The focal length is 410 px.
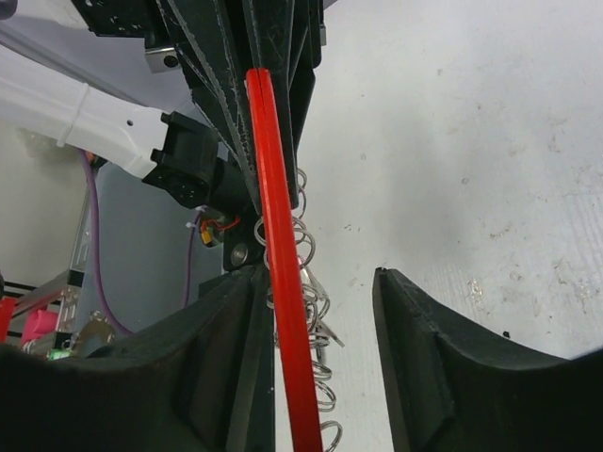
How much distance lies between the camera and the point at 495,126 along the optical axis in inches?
14.23

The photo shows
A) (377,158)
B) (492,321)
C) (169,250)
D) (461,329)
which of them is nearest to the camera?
(461,329)

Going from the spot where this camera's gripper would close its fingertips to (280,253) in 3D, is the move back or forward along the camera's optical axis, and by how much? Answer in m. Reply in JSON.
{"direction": "back", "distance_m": 0.054}

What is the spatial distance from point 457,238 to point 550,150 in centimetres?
10.4

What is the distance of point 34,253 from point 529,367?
2.73 m

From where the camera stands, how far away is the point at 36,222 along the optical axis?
235.0 cm

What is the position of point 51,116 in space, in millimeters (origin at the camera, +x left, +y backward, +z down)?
(227, -384, -100)

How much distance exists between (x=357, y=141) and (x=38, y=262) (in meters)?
2.42

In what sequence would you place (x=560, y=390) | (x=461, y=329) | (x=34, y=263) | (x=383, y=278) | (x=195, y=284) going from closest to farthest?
(x=560, y=390)
(x=461, y=329)
(x=383, y=278)
(x=195, y=284)
(x=34, y=263)

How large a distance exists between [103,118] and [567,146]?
421mm

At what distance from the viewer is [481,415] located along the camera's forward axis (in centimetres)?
5.3

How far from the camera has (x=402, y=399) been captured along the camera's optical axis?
100 mm

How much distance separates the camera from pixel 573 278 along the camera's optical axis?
283 mm

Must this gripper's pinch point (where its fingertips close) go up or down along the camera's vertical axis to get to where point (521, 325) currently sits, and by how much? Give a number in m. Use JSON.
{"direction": "down", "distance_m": 0.056}

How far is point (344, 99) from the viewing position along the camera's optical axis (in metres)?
0.51

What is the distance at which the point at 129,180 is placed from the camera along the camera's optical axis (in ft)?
2.77

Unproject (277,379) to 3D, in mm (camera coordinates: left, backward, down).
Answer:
(24, -430, 160)

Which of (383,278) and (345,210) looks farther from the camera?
(345,210)

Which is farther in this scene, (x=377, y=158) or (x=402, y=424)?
(x=377, y=158)

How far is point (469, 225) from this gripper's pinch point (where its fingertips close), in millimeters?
243

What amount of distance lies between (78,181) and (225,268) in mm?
2354

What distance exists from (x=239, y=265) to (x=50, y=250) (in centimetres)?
228.9

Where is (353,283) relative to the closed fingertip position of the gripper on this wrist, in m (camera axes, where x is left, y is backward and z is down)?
(-0.046, -0.257, 0.040)

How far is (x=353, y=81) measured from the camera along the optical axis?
507 millimetres

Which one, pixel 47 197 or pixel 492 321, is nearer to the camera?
pixel 492 321

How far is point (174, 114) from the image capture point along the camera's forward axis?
0.46 meters

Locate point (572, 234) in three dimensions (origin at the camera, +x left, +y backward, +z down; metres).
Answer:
(-0.203, -0.292, 0.006)
